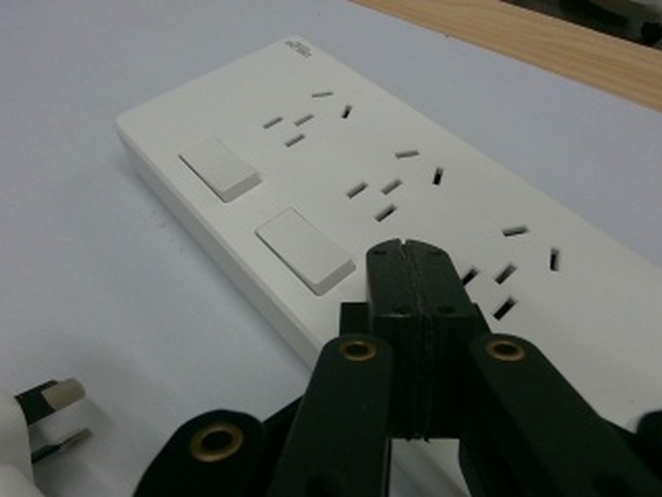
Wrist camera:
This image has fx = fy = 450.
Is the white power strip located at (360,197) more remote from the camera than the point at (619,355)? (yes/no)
Yes.

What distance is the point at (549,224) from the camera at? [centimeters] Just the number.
12.9

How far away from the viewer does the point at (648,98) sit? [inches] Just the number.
9.2

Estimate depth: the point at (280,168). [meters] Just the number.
0.147

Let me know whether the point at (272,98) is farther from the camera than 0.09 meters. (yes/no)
Yes.

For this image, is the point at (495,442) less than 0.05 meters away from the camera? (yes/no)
No.

